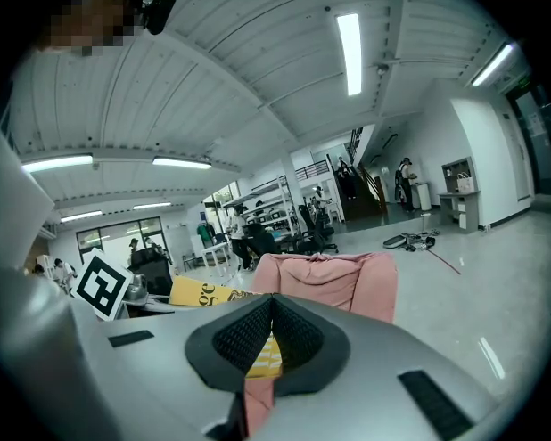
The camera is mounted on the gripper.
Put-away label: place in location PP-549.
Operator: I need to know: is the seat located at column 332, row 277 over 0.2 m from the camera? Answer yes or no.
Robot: yes
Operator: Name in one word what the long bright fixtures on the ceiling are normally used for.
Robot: Lighting
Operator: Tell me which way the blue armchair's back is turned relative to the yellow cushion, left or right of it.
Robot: The armchair is pink rather than blue, and its back is to the right of the yellow cushion.
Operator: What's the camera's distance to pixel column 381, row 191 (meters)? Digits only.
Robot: 3.66
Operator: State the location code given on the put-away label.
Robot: The location code is PP-549.
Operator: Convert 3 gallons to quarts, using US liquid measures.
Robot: Three US gallons is 12 quarts.
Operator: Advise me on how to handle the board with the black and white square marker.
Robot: Hold it by its edges so the printed pattern stays clean and isn't bent or covered.
